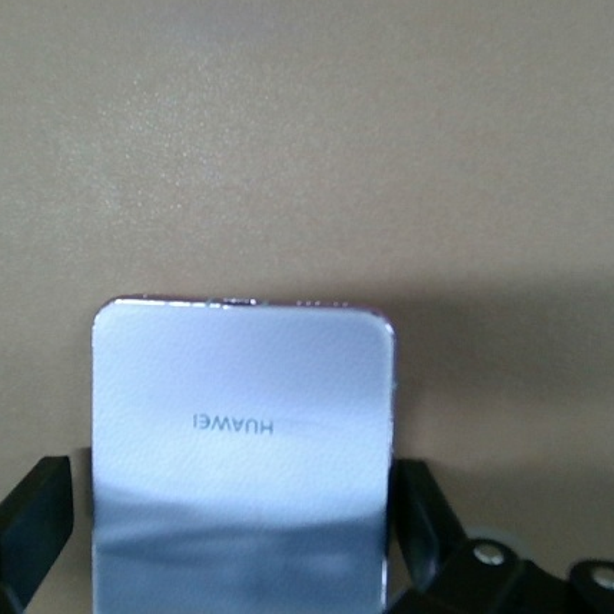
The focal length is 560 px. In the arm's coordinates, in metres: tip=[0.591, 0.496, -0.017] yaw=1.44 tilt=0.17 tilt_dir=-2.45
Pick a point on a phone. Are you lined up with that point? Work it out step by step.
Phone: at (242, 421)
Spot straight below the gripper: (240, 474)
Gap right in the picture: about 0.006 m
Gap up in the picture: about 0.024 m
Picture right, in the arm's axes = (cos(yaw), sin(yaw)) = (cos(1.44), sin(1.44)) = (0.130, 0.991)
Picture up, in the arm's axes = (-sin(yaw), cos(yaw)) = (-0.991, 0.130)
Move = gap right * picture right + gap up * picture up = 0.006 * (0.130, 0.991) + 0.024 * (-0.991, 0.130) = (-0.023, 0.009) m
Target = tip + move = (0.591, 0.496) + (-0.023, 0.009) = (0.568, 0.505) m
Distance to move = sqrt((-0.023)^2 + 0.009^2) = 0.025 m
Lined up (within 0.02 m)? 0.025 >= 0.02, so no
